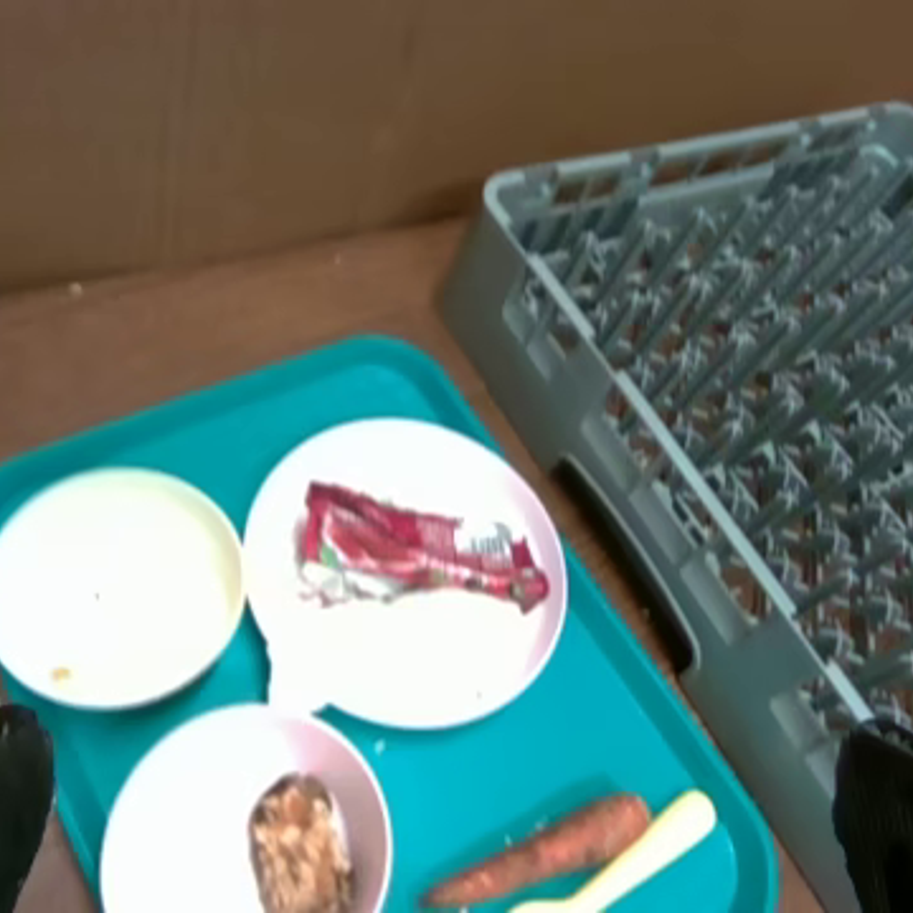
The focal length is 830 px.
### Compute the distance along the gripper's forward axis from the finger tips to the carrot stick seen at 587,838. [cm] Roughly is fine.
21 cm

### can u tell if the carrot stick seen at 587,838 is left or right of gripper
Right

